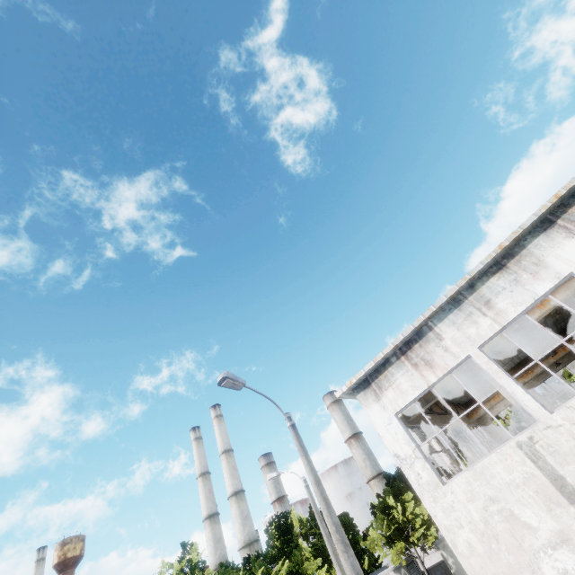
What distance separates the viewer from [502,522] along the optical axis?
8570 mm

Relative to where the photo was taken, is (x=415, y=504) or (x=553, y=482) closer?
(x=553, y=482)

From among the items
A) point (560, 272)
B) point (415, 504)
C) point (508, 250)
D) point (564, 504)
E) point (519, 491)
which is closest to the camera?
point (564, 504)

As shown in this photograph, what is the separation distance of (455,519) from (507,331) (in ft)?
24.7

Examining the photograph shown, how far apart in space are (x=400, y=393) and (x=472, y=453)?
374 inches

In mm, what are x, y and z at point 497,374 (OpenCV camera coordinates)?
(7120, 2943, 9758)

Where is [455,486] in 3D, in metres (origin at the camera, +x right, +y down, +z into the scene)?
(5.58, 6.63, 9.58)

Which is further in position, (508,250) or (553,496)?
(508,250)

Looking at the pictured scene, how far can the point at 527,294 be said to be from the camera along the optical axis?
9.88m

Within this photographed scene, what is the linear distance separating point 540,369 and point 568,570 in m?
16.8

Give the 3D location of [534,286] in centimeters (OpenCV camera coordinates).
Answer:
(844, -5, 984)

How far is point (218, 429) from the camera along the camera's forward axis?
4956cm

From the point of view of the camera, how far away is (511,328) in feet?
40.1

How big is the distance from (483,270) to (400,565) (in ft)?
95.8

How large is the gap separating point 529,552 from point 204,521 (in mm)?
50376

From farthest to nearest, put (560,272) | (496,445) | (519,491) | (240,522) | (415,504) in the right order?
(240,522) > (415,504) > (496,445) > (560,272) > (519,491)

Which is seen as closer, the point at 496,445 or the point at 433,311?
the point at 433,311

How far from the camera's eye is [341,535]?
738cm

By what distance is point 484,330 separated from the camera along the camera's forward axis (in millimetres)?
10406

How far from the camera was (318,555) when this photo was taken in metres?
22.9

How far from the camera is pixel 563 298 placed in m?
11.5

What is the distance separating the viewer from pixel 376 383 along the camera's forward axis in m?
12.5

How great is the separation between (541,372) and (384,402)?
16550 mm
